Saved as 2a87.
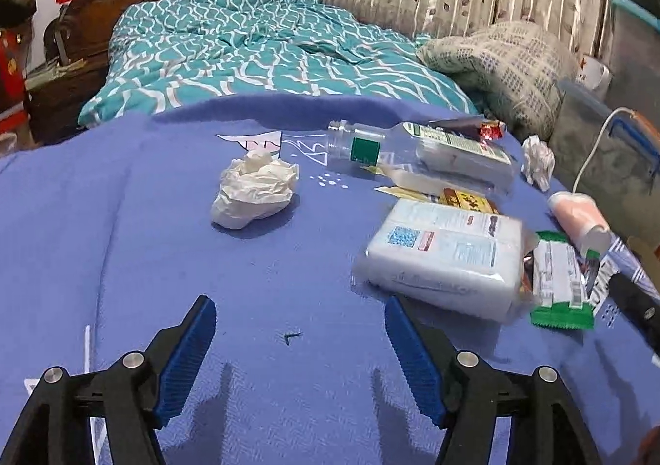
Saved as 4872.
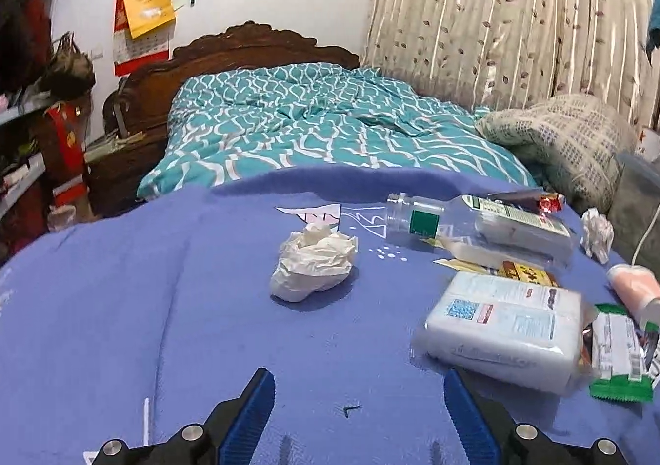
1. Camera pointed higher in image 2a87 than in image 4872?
no
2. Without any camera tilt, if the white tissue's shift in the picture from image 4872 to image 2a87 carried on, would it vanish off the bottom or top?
top
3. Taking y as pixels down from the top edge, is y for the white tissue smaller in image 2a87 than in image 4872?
yes
